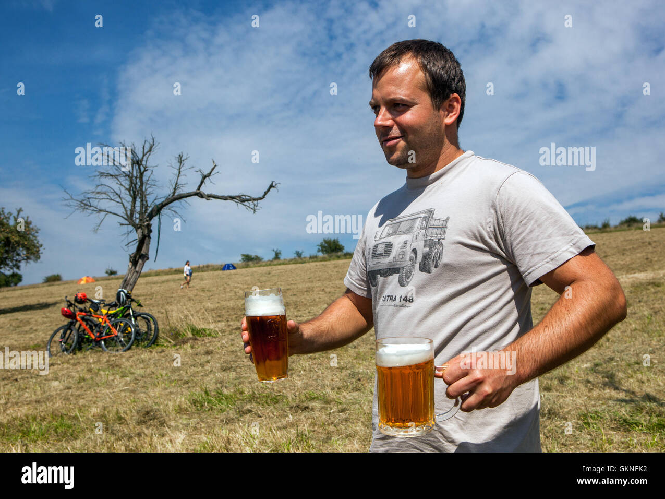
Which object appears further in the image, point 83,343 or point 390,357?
point 83,343

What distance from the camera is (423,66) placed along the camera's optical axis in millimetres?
1860

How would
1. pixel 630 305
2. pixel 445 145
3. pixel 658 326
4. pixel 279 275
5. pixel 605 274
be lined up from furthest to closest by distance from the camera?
pixel 279 275
pixel 630 305
pixel 658 326
pixel 445 145
pixel 605 274

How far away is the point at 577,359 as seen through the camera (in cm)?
707

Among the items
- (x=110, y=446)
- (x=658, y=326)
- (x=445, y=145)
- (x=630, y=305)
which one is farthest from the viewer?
(x=630, y=305)

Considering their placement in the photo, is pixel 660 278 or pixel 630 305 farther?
pixel 660 278

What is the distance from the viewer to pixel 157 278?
45.1m

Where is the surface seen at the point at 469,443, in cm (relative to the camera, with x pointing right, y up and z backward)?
(48, -67, -165)

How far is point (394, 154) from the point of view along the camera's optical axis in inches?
74.1

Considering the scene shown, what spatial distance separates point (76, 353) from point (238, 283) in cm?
1974

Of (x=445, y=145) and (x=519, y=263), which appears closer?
(x=519, y=263)

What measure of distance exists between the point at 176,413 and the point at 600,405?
4.83 metres

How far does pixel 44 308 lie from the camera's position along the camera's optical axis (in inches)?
998

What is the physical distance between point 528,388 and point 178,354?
853 cm

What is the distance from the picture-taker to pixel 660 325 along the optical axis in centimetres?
867

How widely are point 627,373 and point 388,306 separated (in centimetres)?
569

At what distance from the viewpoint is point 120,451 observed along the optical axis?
470 cm

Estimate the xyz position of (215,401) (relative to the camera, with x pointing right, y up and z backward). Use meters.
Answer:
(-1.46, -1.89, -5.96)

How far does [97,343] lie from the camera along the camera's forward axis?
10.1 metres

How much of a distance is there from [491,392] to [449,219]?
705 millimetres

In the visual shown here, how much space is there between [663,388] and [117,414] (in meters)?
6.42

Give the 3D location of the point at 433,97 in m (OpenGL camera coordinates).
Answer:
(0.40, 0.59, -1.87)

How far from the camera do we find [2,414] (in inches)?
249
